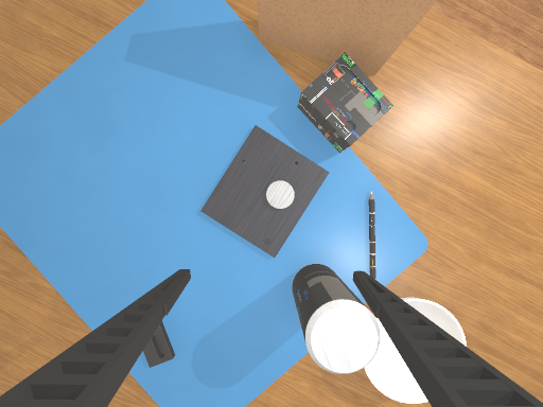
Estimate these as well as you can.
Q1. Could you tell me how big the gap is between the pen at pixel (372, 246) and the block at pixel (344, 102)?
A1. Around 3 in

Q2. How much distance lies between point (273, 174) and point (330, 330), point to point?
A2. Around 8 in

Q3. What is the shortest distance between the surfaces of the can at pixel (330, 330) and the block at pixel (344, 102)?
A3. Around 6 in

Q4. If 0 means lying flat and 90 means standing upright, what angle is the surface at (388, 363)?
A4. Around 40 degrees

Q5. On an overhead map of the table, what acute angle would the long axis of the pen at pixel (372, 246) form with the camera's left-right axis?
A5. Around 89 degrees

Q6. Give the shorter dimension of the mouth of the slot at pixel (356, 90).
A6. Around 1 in

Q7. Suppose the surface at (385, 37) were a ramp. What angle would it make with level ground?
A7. Around 90 degrees

